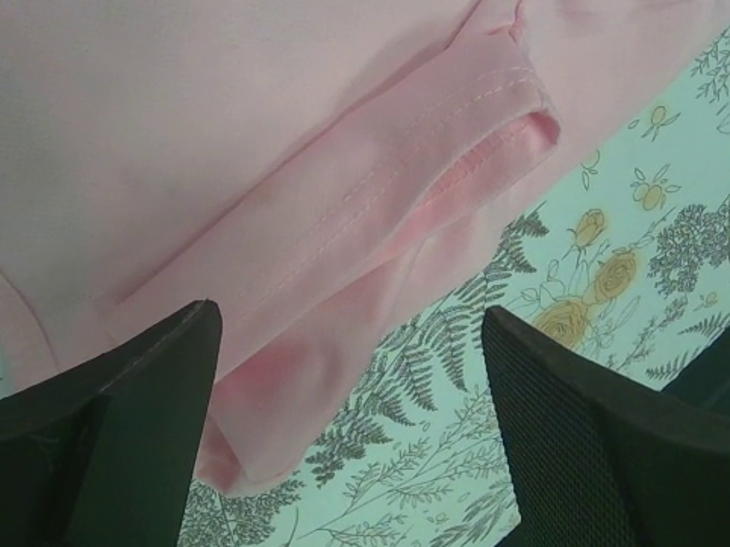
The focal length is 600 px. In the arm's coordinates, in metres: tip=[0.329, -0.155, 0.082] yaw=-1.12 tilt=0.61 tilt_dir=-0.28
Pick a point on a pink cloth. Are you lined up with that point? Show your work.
Pink cloth: at (167, 91)
Spot straight below the gripper: (279, 237)
Offset right in the picture ~ -0.028 m
Offset up in the picture ~ 0.046 m
Picture right, in the arm's axes = (cos(yaw), sin(yaw)) = (cos(-1.12), sin(-1.12)) = (0.436, -0.900)
Picture up, in the arm's axes = (-sin(yaw), cos(yaw)) = (0.900, 0.436)
Move = offset right * picture right + offset up * picture up = -0.028 * (0.436, -0.900) + 0.046 * (0.900, 0.436) = (0.029, 0.045) m
Goal = tip + move = (0.329, -0.155) + (0.029, 0.045) = (0.358, -0.110) m
Length of the move = sqrt(0.029**2 + 0.045**2) = 0.054 m
Lined up (within 0.02 m)? 0.054 >= 0.02, so no
